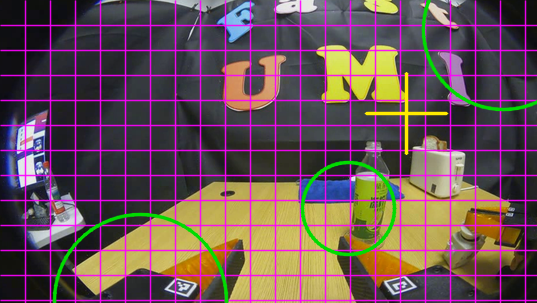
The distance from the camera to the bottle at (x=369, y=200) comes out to 244 mm.
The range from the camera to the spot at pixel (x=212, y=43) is 767 mm.
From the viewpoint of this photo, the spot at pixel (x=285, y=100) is 670 mm away.
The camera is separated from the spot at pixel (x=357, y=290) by 70 mm.
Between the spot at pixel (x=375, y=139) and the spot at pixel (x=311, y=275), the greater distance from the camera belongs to the spot at pixel (x=375, y=139).
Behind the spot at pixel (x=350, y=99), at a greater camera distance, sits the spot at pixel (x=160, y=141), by 94 mm.
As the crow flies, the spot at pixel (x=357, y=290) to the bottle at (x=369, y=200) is 203 mm.
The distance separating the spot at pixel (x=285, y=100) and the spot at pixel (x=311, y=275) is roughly 624 mm.
